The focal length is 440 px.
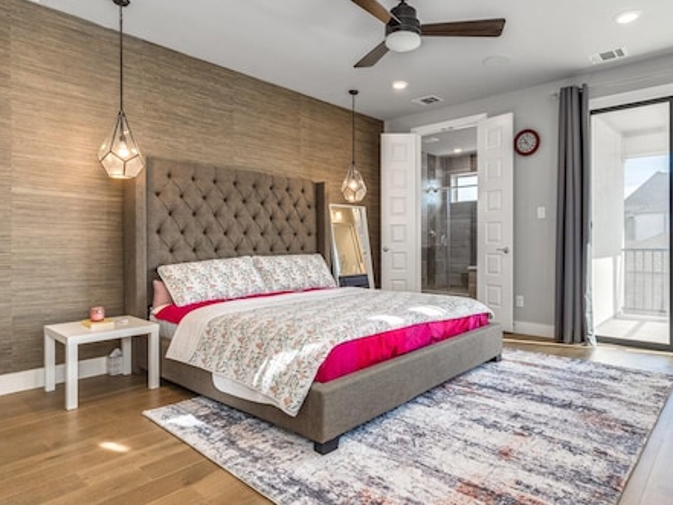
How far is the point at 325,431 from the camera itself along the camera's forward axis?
82.6 inches

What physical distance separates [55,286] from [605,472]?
3600mm

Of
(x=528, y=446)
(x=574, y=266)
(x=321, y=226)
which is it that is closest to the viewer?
(x=528, y=446)

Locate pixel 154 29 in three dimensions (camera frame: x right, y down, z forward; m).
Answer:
(-1.42, -1.76, 3.55)

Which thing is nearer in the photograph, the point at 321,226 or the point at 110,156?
the point at 110,156

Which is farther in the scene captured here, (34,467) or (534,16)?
(534,16)

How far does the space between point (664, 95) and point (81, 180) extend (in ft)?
16.8

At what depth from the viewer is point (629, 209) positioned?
4.37 meters

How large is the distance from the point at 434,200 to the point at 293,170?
7.41 feet

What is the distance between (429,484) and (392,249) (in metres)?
3.93

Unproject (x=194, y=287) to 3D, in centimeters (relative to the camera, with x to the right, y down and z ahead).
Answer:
(-109, 27, 350)

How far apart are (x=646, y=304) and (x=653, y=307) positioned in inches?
3.2

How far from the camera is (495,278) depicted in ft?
15.8

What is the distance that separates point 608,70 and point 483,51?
1.40 metres

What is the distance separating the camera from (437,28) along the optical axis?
2763mm

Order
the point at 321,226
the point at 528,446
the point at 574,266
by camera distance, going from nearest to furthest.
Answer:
the point at 528,446 < the point at 574,266 < the point at 321,226

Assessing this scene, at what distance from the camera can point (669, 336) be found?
3.97m

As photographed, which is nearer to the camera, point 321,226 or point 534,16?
point 534,16

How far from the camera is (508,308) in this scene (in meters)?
4.69

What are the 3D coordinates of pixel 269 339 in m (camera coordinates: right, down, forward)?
(-0.35, 0.47, 2.41)

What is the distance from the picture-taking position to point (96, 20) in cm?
343

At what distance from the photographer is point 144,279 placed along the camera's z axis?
3.54 meters

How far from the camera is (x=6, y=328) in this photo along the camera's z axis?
3132 mm
